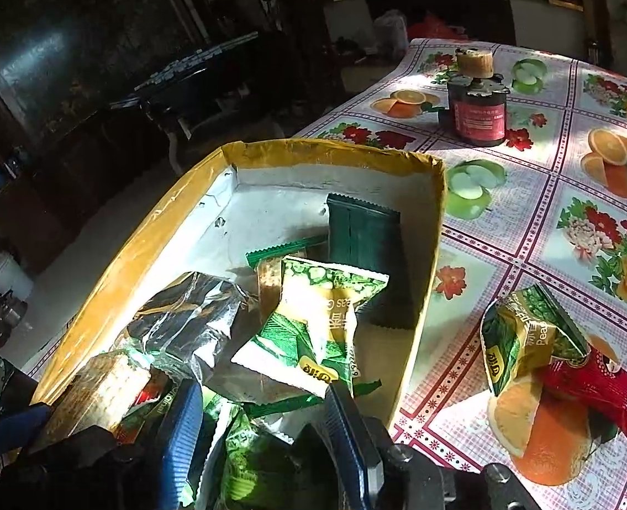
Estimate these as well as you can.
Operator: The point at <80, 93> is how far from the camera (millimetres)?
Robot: I'd estimate 2005 mm.
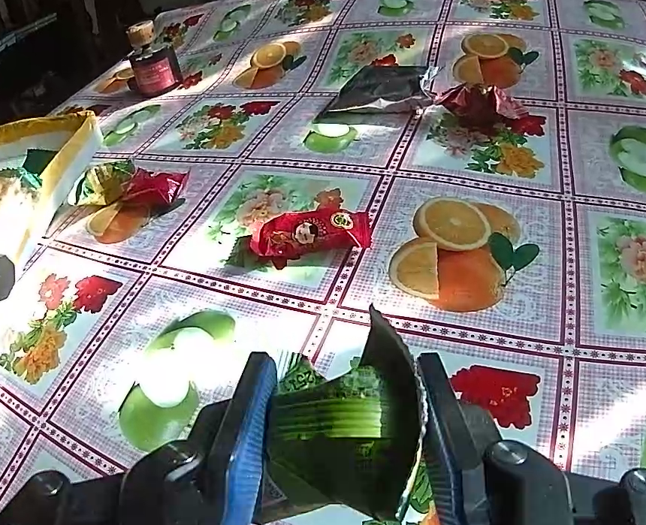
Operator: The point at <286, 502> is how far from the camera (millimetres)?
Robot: I'd estimate 97 mm.
